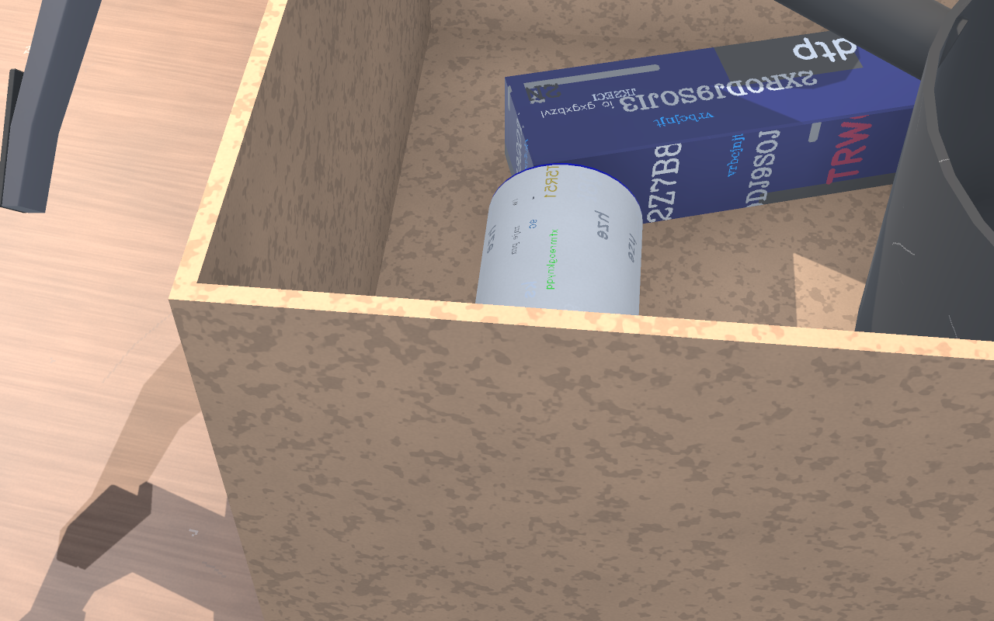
**Question:** Measure the spot at (419, 567) to the box at (720, 123), straight line.
**Answer:** 21.8 cm

**Question:** Measure the spot at (963, 171) to the spot at (832, 473), straight line.
**Answer:** 23.6 cm

**Question:** Measure the spot at (853, 168) to the spot at (179, 49), straight line.
**Answer:** 28.1 cm

